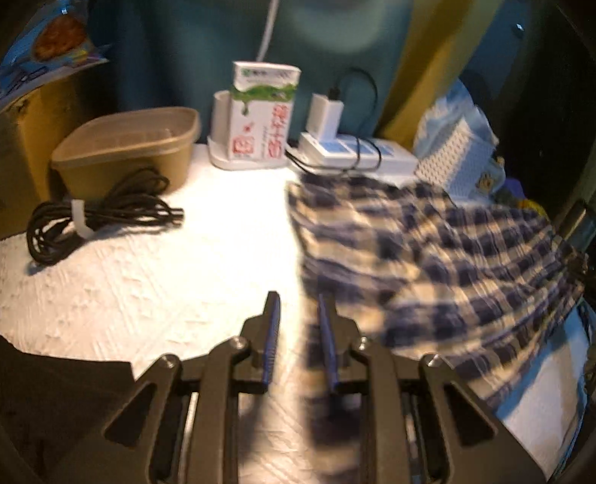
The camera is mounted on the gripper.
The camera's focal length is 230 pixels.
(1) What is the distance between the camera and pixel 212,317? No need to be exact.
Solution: roughly 13 cm
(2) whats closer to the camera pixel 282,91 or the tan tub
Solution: the tan tub
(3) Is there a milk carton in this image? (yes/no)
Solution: yes
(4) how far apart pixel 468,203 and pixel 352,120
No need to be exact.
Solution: roughly 24 cm
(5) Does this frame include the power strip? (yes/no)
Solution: yes
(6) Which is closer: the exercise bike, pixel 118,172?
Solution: not found
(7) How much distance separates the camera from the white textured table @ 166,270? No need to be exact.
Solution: roughly 14 cm
